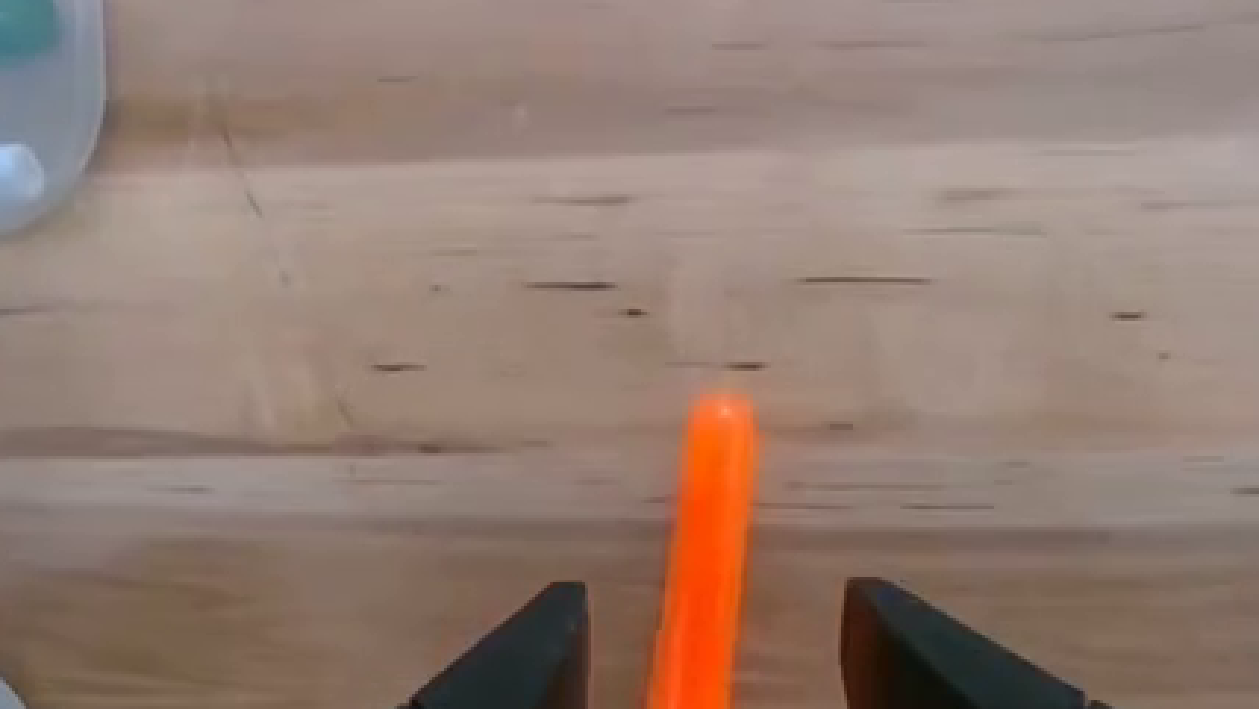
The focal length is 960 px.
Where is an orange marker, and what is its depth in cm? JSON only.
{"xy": [695, 675], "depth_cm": 14.2}
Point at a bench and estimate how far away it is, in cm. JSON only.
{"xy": [1089, 278], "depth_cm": 15.3}
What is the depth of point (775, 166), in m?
0.155
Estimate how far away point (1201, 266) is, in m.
0.153
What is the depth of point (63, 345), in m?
0.160
